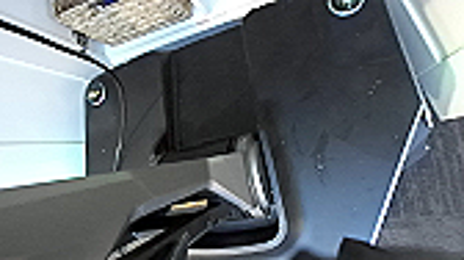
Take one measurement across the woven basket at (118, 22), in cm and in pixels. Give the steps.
Physical span ≈ 28.3 cm
Edges: (62, 22), (172, 22)
Span in pixels = 172 - 62 = 110 px
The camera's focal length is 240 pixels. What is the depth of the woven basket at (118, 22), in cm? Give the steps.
Distance = focal length × physical span / span in pixels = 240 × 28.3 / 110 = 61.7 cm
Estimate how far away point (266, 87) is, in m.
0.427
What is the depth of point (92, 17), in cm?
62.1
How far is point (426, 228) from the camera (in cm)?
59.1
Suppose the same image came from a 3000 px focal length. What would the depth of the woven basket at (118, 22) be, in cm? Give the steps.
Distance = focal length × physical span / span in pixels = 3000 × 28.3 / 110 = 771.8 cm
